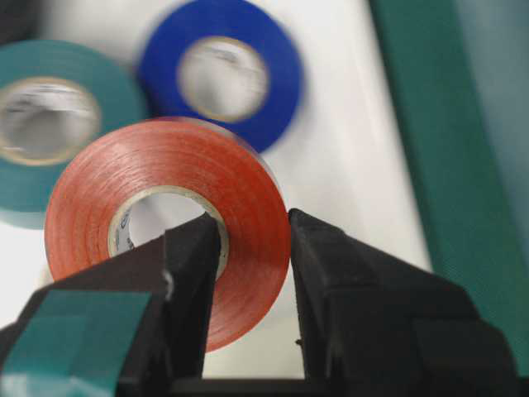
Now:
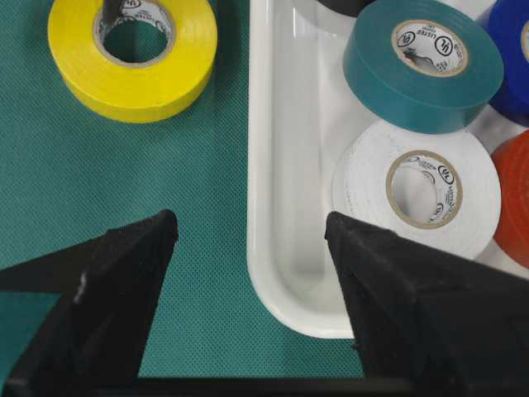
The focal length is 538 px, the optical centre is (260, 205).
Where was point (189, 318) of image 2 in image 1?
out of view
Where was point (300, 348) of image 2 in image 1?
out of view
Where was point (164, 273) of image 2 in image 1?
on the gripper
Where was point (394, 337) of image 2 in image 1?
on the gripper
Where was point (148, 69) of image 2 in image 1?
out of view
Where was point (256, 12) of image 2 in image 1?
out of view
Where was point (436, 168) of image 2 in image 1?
hidden
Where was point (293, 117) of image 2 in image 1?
out of view
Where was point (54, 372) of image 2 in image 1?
on the gripper
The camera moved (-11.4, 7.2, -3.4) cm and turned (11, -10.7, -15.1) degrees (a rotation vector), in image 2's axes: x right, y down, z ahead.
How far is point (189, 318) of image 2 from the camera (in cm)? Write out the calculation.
Same point in image 1: out of view, so can't triangulate
Depth ≈ 23.5 cm
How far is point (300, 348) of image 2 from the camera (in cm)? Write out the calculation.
Same point in image 1: out of view, so can't triangulate
Depth ≈ 24.0 cm
